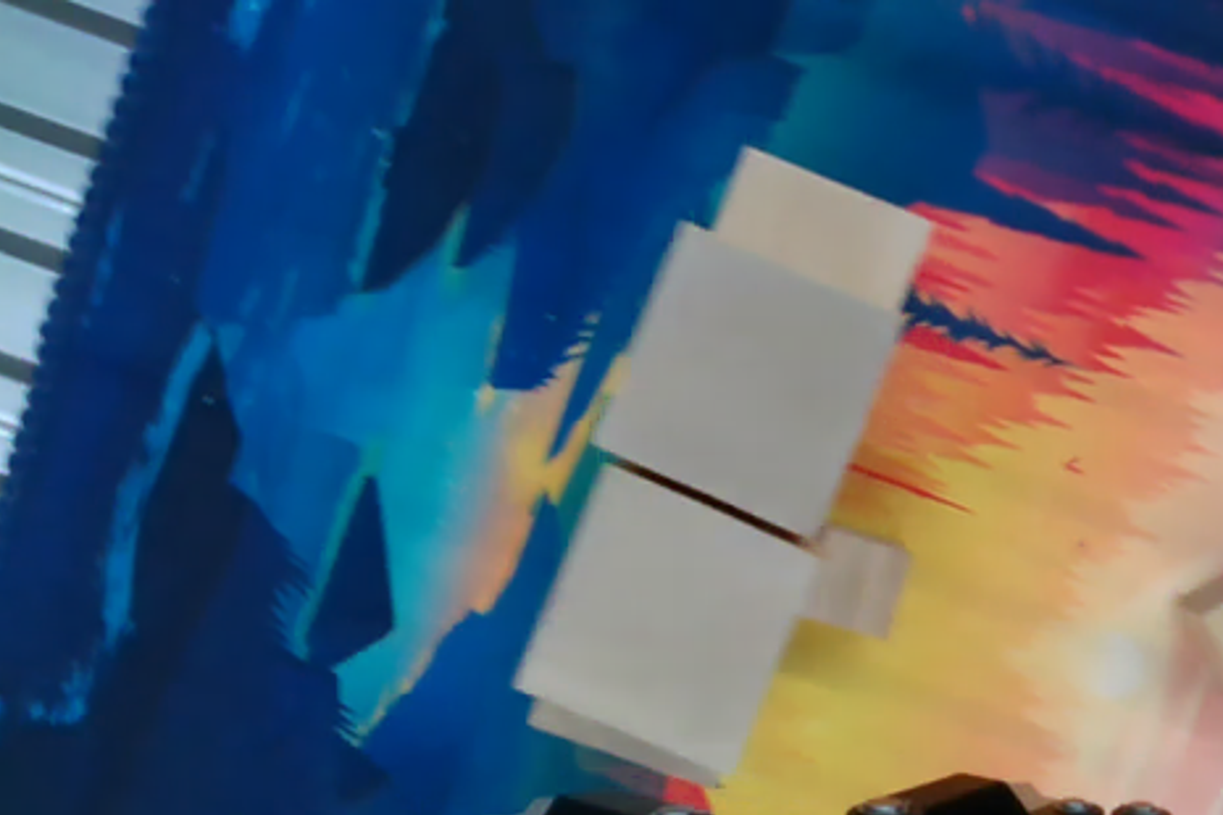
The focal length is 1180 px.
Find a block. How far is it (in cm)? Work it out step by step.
Pixel: (764, 350)
Endpoints: (636, 334), (858, 430)
Size in pixels = √((858 - 636)² + (430 - 334)²) = 242 px
Physical size ≈ 5.9 cm
Depth = focal length × physical size / size in pixels = 1180 × 5.9 / 242 = 28.8 cm
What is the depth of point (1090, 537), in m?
0.41
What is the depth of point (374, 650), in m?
0.41
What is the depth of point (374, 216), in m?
0.40
